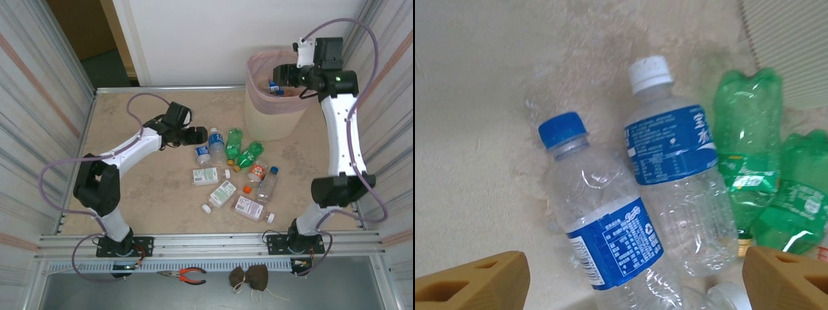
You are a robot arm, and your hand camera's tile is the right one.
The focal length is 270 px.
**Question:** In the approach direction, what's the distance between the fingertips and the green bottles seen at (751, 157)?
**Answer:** 126 mm

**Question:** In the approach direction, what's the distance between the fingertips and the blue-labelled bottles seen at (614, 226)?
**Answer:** 62 mm

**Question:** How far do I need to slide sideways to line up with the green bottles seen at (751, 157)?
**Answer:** Right: 95 mm

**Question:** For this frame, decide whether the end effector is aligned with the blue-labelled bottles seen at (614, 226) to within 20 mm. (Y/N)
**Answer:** N

